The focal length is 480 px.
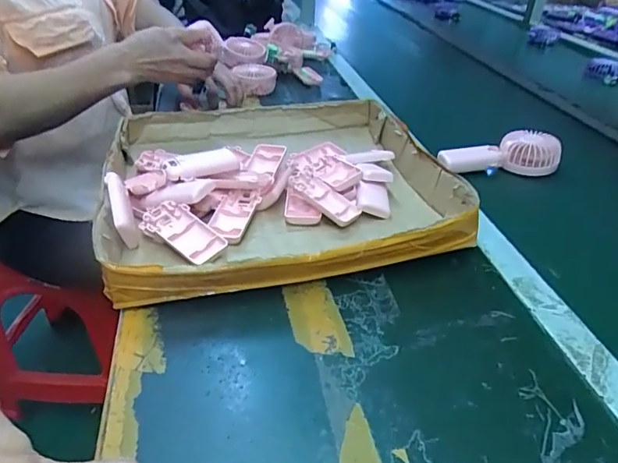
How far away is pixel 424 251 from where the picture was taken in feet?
1.687

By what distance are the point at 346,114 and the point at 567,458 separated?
0.581 meters

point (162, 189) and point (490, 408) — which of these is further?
point (162, 189)

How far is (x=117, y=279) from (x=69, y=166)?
0.521m

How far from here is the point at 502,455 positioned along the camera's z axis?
355mm

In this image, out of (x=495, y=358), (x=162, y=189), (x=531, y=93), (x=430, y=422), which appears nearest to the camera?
(x=430, y=422)

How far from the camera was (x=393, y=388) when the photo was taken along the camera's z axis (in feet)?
1.317

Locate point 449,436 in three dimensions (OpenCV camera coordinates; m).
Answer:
(0.108, 0.158, 0.366)

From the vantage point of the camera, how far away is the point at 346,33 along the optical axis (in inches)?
75.63

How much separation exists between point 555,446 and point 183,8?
152.7 cm

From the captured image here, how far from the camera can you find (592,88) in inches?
52.60

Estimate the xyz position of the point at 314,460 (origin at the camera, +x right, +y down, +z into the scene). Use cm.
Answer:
(0.4, 16.6, 34.4)

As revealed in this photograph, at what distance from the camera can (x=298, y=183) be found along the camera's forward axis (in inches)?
24.37

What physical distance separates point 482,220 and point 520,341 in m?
0.207

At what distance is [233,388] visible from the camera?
1.290 ft

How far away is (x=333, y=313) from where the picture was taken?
0.469 m

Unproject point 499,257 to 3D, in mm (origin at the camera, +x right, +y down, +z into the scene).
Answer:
(221, 30, 551)

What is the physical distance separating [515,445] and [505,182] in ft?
1.612

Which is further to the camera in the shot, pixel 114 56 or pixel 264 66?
pixel 264 66

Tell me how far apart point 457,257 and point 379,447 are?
0.263 meters

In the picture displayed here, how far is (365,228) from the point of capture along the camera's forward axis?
59.1 centimetres

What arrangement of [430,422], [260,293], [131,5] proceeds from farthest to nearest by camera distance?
[131,5] → [260,293] → [430,422]

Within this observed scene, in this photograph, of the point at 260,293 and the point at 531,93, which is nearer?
the point at 260,293
